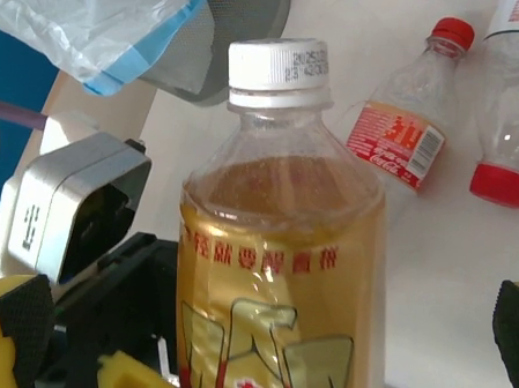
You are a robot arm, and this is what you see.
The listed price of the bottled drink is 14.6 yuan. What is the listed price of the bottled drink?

14.6 yuan

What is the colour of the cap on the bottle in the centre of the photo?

The cap on the central bottle is white.

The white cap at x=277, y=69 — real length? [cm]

3.0

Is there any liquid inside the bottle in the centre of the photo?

Yes, the central bottle contains liquid.

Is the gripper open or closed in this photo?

The gripper is open.

